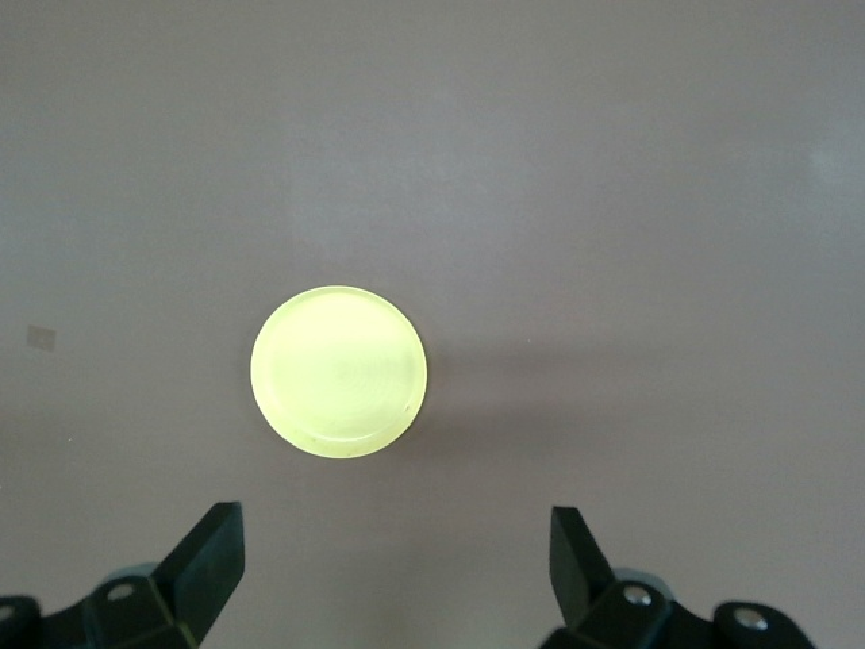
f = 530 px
what's the side-to-side gap from the fingers to the yellow plate at (x=338, y=371)
[mm] Use a full sentence. -> Seen from the wrist camera, the yellow plate at (x=338, y=371) is offset from the fingertips by 91 millimetres left.
Tell me how far into the scene the yellow plate at (x=338, y=371) sits, measured from the camera. [mm] Answer in a sentence. -> The distance from the camera to the yellow plate at (x=338, y=371) comes out to 566 millimetres.
